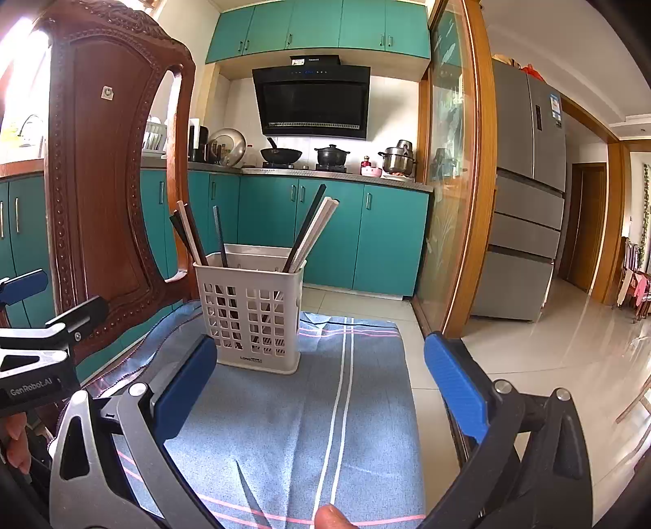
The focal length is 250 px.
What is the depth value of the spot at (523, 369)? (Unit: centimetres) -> about 96.3 cm
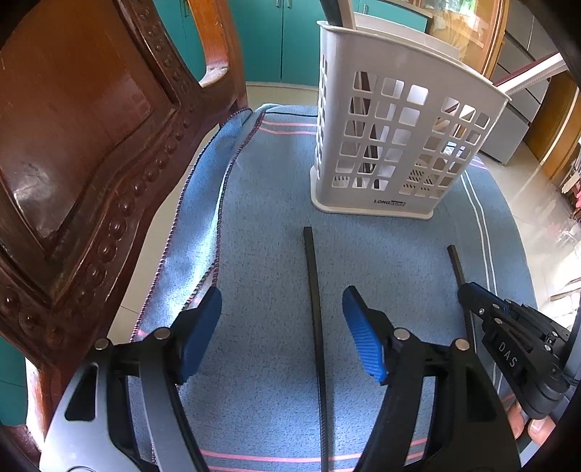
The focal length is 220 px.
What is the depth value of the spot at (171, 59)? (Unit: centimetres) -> about 10.7 cm
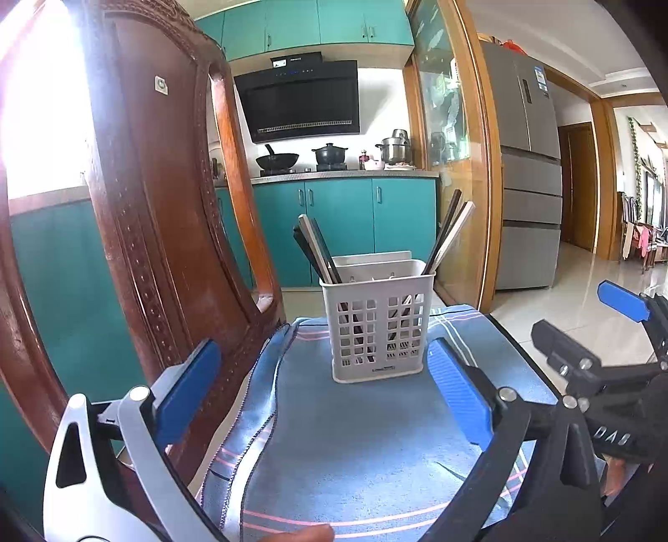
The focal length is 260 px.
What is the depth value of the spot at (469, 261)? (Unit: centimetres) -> about 120.9 cm
